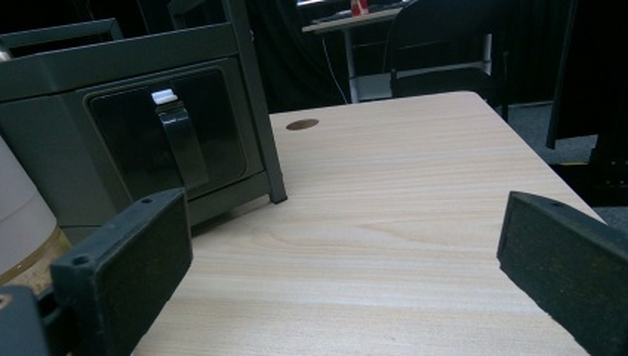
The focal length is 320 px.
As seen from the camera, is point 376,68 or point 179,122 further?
point 376,68

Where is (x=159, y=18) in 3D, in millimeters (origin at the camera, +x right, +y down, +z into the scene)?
(-766, -791, 1588)

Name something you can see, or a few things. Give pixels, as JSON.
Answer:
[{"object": "latch handle", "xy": [179, 140]}]

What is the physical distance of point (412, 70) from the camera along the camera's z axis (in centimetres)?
197.6

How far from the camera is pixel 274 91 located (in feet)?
7.840

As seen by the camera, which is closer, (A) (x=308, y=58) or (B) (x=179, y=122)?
(B) (x=179, y=122)

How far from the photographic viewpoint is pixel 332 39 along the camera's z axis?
2.149m

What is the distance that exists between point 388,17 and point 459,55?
2.013 feet

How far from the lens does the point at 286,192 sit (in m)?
0.341

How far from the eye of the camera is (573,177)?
1.349 meters

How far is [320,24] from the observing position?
1717mm

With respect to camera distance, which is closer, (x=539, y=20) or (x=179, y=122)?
(x=179, y=122)

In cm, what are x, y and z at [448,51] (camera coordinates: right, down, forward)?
(80.0, -75.5, 190.9)

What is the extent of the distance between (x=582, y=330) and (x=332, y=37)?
2.293 m

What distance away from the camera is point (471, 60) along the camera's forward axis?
6.260ft

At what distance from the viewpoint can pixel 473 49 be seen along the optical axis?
1.883 meters

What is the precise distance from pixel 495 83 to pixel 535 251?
1.515 meters

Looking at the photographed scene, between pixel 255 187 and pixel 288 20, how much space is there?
7.027 feet
